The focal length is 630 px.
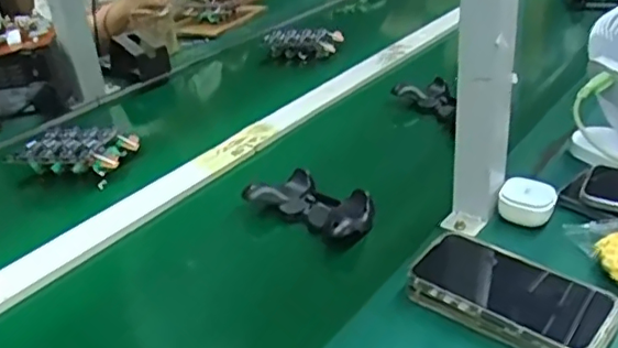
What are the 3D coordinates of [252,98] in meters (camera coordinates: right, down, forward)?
(-0.146, -0.194, 1.620)

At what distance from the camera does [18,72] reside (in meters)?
1.003

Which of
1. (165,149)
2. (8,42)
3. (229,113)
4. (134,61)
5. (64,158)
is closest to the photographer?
(64,158)

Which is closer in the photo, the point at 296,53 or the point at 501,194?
the point at 501,194

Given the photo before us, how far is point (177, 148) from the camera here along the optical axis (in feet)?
4.494

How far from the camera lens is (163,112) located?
1339 millimetres

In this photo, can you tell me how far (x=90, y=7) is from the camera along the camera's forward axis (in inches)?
55.34

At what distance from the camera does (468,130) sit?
648mm

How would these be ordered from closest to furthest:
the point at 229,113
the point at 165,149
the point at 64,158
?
the point at 64,158, the point at 165,149, the point at 229,113

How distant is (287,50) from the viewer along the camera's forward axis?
1212 millimetres

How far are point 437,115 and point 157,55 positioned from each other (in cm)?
54.0

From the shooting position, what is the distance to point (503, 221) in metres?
0.660

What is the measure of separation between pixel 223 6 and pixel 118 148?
0.656 meters

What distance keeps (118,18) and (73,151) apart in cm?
60.5

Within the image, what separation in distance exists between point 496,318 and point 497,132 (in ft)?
0.694

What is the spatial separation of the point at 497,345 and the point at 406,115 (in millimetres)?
549

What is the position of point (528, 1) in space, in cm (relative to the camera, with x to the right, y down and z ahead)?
(71.5, -56.1, 205.5)

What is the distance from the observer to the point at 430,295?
54.8cm

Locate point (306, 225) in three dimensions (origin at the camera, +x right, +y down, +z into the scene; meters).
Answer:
(-0.003, 0.058, 0.714)

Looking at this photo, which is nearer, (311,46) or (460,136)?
(460,136)

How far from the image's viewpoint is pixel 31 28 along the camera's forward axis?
1.048 meters

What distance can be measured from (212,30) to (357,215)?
2.849 ft

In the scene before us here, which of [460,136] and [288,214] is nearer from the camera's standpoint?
[460,136]
